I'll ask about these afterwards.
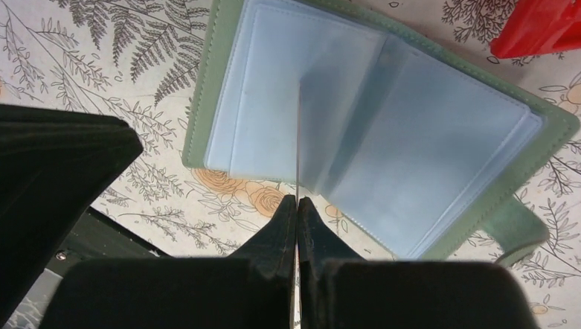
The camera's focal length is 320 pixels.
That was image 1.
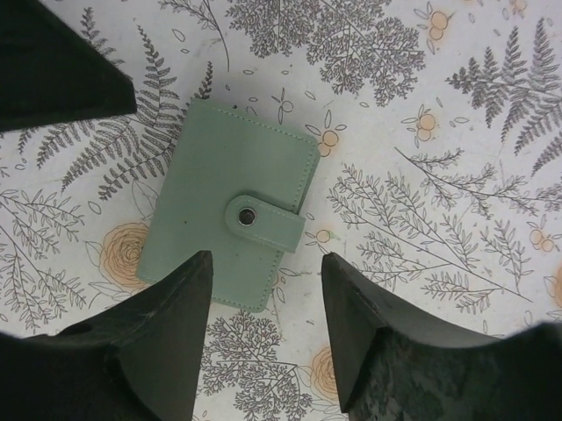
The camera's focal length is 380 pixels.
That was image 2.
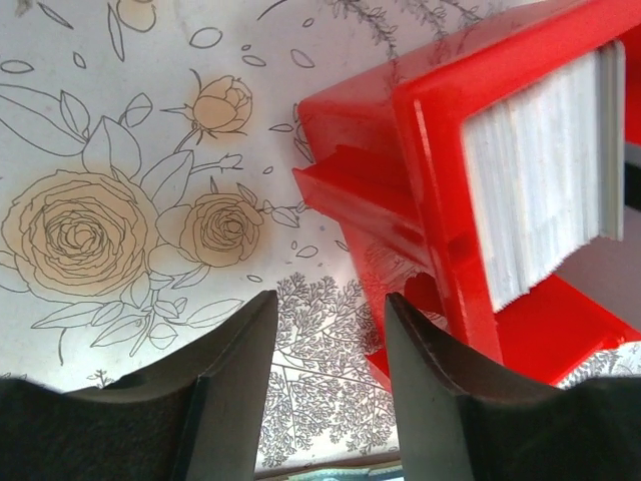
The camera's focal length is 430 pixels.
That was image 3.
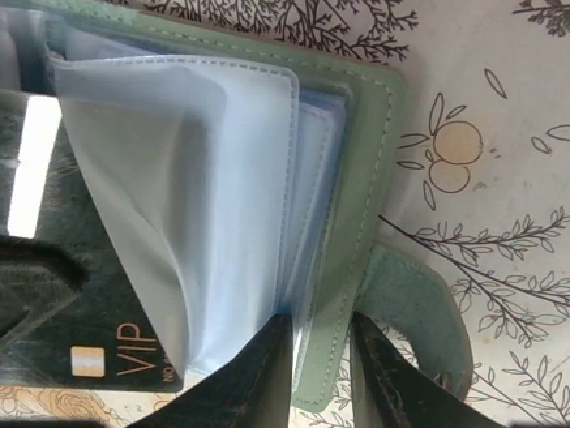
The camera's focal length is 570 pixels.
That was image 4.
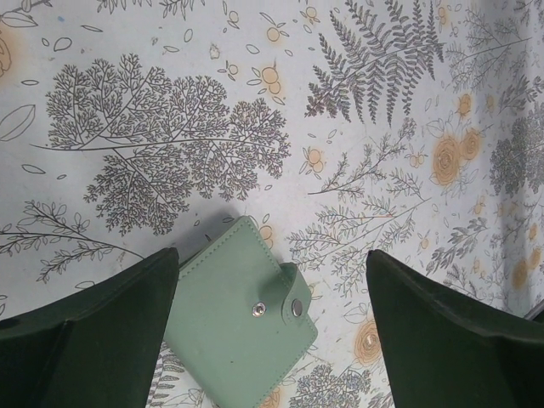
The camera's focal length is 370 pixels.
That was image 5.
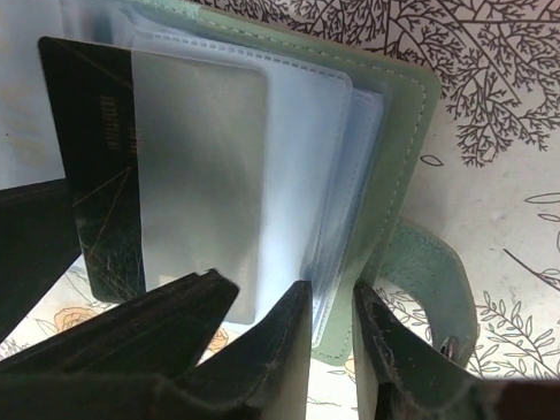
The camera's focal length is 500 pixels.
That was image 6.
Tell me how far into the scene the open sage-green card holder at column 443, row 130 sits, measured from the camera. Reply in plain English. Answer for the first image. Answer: It's 13.8 cm away.
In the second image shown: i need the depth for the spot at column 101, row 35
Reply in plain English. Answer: 20.7 cm, roughly.
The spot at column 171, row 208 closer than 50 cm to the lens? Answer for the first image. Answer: yes
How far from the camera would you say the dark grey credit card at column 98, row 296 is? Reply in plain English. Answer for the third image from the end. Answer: Close to 15.5 cm.
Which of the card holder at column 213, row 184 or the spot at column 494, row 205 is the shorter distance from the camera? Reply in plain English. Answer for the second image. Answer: the card holder at column 213, row 184
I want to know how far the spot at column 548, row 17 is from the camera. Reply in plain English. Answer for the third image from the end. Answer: 10.0 cm, roughly.
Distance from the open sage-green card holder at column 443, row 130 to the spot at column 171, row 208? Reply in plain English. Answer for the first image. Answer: About 19.5 cm.
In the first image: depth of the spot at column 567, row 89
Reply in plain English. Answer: 13.7 cm.
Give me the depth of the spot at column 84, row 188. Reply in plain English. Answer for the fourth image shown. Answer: The camera is 14.0 cm from the spot at column 84, row 188.
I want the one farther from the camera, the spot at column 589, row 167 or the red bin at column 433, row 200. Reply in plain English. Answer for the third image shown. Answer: The spot at column 589, row 167 is further away.
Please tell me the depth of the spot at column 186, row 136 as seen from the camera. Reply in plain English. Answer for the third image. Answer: About 13.3 cm.
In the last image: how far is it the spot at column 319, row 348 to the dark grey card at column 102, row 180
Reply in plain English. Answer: Best guess: 8.5 cm.
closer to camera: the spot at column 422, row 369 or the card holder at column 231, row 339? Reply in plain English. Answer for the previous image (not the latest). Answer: The spot at column 422, row 369 is nearer.
